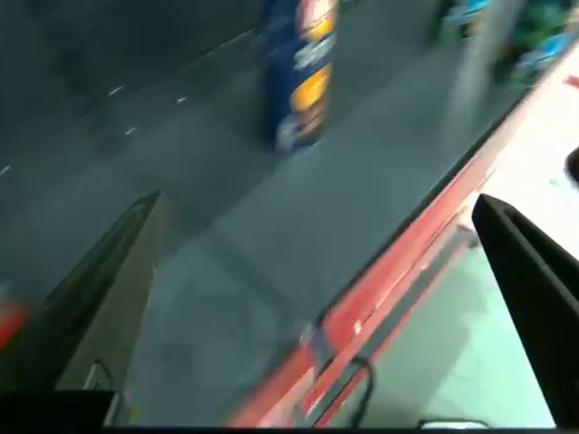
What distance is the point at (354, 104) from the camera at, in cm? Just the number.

50.5

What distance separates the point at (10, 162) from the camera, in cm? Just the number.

37.3

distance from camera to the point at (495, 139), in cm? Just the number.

47.3

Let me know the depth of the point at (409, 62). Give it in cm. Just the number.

56.1

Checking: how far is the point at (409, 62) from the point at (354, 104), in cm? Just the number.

12.8

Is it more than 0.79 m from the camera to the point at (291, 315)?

no

